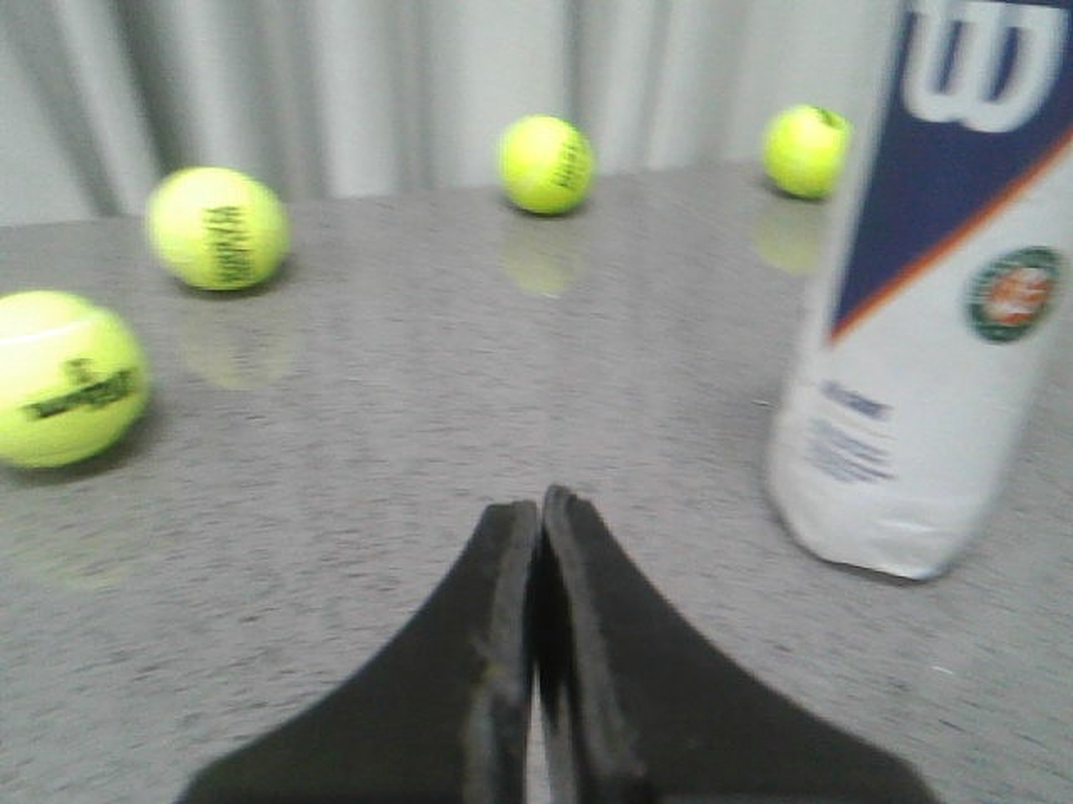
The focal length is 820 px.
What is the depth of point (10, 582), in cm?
27.8
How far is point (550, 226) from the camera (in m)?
0.57
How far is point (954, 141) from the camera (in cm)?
21.3
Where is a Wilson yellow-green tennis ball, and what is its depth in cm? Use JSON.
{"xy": [218, 226], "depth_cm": 43.1}
